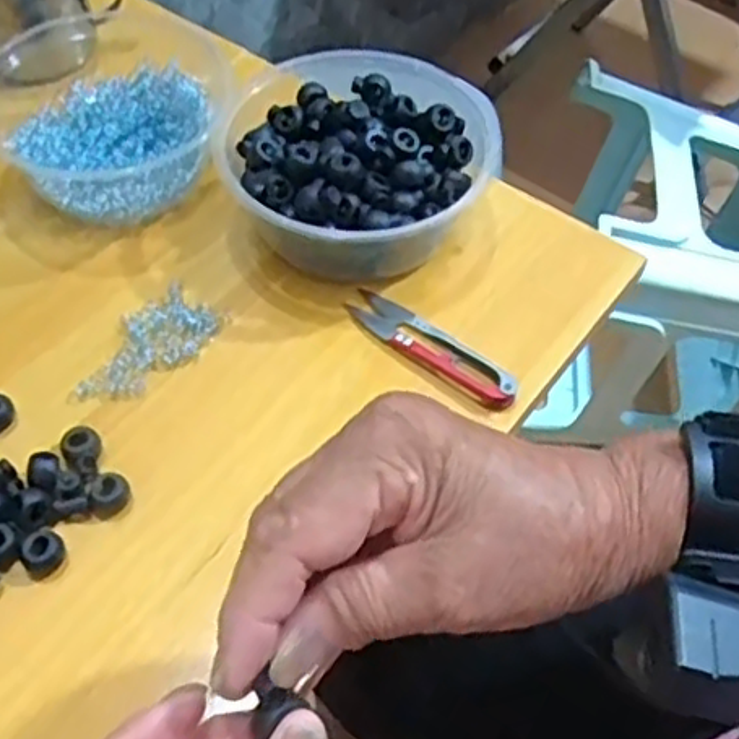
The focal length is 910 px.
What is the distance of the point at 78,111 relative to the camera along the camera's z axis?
1.709ft

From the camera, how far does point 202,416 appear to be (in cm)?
43.7

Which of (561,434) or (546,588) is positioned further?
(561,434)

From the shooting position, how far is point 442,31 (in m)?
1.291

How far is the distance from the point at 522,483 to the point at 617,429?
0.754 metres

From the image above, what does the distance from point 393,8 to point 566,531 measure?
1.065 metres

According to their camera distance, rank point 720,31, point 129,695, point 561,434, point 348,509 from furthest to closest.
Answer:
point 720,31 → point 561,434 → point 129,695 → point 348,509

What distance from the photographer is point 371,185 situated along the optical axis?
453mm

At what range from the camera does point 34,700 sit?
362 mm

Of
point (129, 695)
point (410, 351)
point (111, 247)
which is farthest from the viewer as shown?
point (111, 247)

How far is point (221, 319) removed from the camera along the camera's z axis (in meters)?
0.467

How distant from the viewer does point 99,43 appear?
608mm

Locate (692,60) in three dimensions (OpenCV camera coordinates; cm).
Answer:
(49.7, -47.4, 139.8)

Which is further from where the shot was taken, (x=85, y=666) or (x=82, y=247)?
(x=82, y=247)

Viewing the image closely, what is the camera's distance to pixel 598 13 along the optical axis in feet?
4.772

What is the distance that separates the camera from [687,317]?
0.804 m

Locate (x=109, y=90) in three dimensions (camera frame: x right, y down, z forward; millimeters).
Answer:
(-147, -158, 524)

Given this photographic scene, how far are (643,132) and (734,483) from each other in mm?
711

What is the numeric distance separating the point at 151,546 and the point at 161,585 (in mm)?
19

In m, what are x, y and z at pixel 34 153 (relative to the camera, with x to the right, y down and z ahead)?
(-0.180, -0.116, 0.498)

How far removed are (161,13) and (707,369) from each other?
73.8 cm

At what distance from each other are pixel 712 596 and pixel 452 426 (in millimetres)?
87
